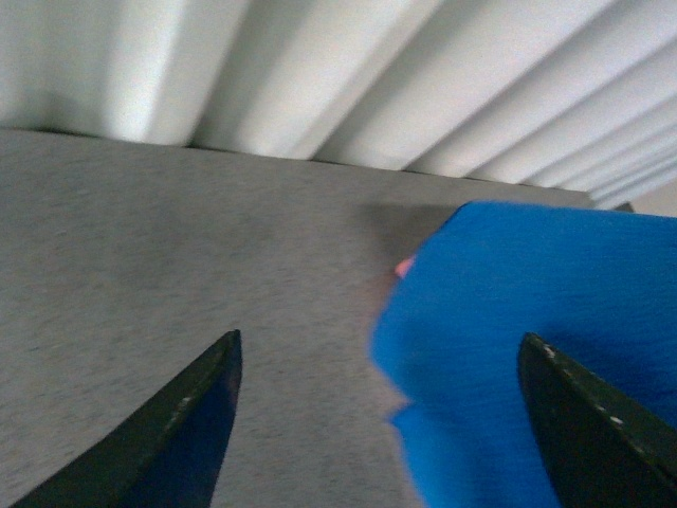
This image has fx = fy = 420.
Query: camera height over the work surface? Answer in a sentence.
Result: It's 0.364m up.
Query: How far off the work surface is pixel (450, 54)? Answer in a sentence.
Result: It's 0.210m up.
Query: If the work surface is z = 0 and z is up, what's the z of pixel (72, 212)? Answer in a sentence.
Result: Its height is 0.000m.
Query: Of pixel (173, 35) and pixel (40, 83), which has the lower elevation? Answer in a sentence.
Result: Pixel (40, 83) is lower.
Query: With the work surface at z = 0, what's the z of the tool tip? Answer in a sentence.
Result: The drop is 0.285m.
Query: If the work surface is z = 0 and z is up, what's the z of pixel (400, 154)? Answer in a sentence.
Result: It's 0.054m up.
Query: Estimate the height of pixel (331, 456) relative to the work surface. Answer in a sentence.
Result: It's 0.000m up.
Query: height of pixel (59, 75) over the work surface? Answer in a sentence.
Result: Its height is 0.062m.
